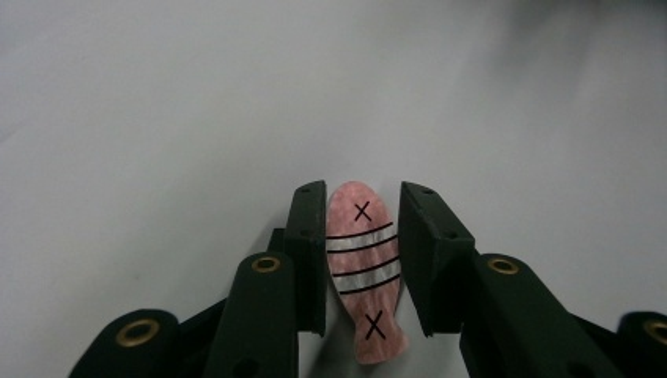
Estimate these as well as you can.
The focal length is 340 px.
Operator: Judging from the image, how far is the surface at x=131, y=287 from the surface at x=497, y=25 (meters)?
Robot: About 0.206 m.
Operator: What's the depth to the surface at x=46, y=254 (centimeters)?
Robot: Its depth is about 10.6 cm.
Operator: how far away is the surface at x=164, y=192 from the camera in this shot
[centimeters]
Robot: Somewhere near 12.0 cm.
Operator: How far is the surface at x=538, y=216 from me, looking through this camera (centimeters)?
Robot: Looks like 12.7 cm.
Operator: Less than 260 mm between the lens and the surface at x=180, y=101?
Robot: Yes.
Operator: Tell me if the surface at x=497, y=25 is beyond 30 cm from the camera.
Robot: No.
